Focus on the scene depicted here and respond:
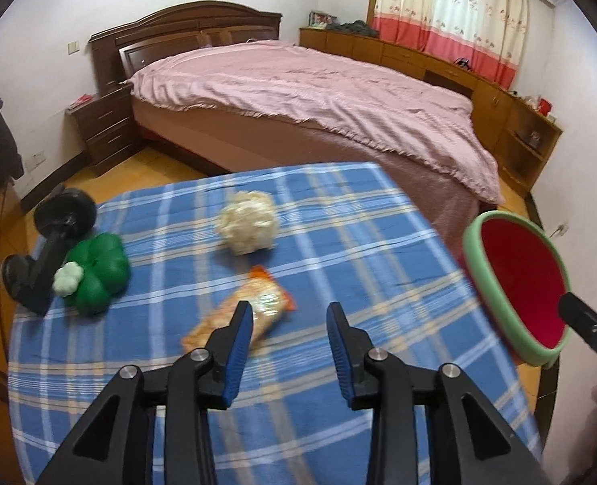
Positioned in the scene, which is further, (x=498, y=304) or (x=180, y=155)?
(x=180, y=155)

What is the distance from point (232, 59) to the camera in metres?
1.33

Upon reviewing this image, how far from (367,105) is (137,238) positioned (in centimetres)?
80.7

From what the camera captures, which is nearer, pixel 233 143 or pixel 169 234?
pixel 169 234

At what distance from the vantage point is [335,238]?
10.31 inches

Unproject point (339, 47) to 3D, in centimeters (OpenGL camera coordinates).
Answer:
(51.6, 241.0, -232.7)

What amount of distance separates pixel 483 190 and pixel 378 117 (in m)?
0.38

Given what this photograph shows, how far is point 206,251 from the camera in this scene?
0.776 ft

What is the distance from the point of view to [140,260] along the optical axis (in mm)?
220

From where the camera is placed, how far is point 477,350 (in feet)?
0.59

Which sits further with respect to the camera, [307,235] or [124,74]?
[124,74]

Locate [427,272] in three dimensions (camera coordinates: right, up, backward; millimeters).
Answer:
(139, -32, -240)

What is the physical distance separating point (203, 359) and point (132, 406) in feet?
0.10

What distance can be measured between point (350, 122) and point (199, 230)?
0.61 metres

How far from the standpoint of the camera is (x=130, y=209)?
26.6cm

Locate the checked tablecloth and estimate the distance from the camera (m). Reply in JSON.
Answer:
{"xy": [336, 260], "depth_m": 0.243}

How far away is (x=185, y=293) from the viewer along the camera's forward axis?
204 millimetres

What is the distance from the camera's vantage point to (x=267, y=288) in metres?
0.19
